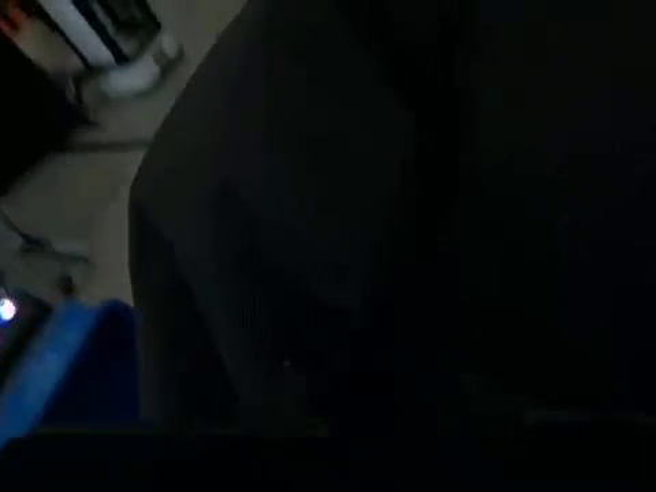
Operator: Is the point at (21, 216) nearer the camera than the point at (34, 290) is?
Robot: no
Operator: Pick the farther one: the point at (14, 44) or the point at (75, 265).
Robot: the point at (14, 44)
Operator: How far does the point at (75, 265) sit from the point at (14, 44)? Use cm. Round it. Say it as you would aloud.
Robot: one hundred fifty-nine centimetres
